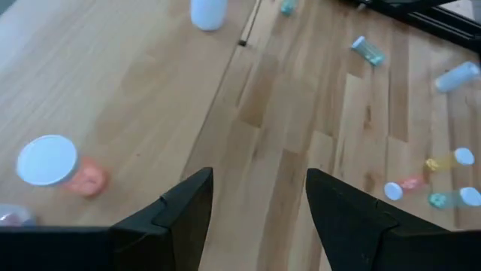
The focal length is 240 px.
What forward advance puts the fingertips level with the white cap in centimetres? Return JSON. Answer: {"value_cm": 1.3}
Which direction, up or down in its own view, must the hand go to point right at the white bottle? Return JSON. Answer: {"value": "up"}
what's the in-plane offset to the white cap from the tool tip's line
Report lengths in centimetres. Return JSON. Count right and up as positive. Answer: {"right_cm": -10.5, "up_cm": 0.2}
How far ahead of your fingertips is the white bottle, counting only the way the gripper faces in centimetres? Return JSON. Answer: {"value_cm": 16.1}
